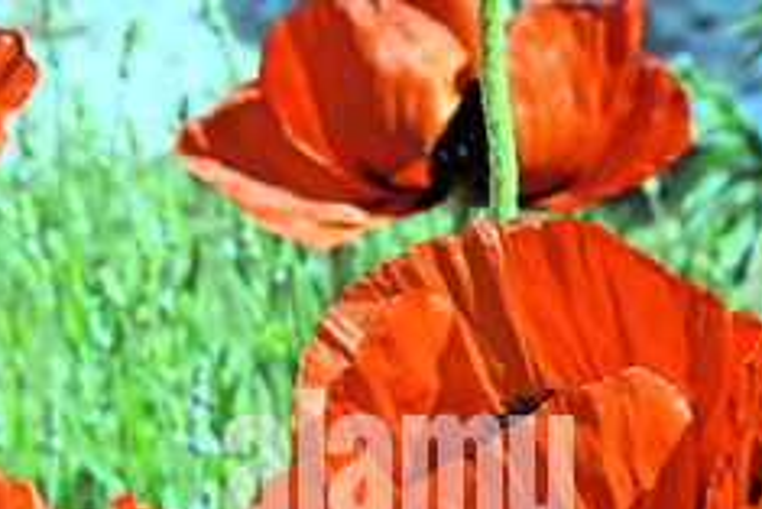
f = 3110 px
Range to the dark flower center at (x=462, y=150)?
1: 1686 millimeters
2: 230 millimeters
3: 446 millimeters
4: 867 millimeters
4: 867 millimeters
